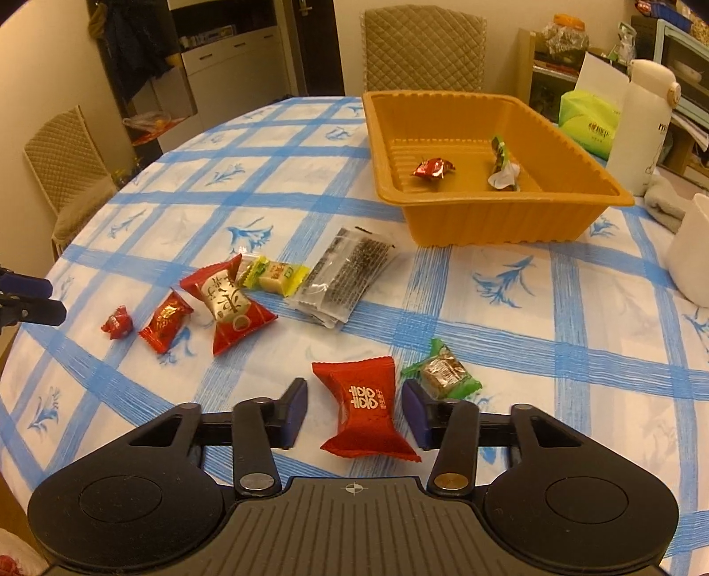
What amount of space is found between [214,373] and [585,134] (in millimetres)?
571

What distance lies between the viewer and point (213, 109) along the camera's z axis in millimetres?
2028

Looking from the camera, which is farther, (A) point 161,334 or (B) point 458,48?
(B) point 458,48

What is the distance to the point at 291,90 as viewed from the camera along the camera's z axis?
277.8 cm

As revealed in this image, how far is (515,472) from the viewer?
0.056m

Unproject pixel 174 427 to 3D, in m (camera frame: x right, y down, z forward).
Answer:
(-0.050, 0.033, 0.077)

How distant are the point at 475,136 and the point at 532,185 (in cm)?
12.9

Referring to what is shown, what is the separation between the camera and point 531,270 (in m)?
0.241

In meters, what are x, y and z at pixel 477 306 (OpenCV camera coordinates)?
(0.088, 0.000, 0.225)

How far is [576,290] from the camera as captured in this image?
22.4 cm

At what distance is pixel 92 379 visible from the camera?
214 mm

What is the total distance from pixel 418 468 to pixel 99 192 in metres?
1.982

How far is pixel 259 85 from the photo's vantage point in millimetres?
2357

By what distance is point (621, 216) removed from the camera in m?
0.279

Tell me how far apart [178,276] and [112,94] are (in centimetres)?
233.5

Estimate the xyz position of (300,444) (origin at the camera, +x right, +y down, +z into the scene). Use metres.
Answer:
(-0.031, 0.079, 0.177)

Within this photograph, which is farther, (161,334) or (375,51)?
(375,51)

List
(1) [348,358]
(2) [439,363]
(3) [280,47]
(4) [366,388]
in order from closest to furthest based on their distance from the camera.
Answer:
(4) [366,388] < (2) [439,363] < (1) [348,358] < (3) [280,47]

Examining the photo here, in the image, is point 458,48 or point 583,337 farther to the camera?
point 458,48

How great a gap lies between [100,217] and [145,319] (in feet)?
0.992

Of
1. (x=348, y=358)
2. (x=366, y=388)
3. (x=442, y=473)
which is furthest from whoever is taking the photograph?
(x=348, y=358)

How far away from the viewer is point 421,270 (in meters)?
0.252

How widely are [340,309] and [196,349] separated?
0.112 meters
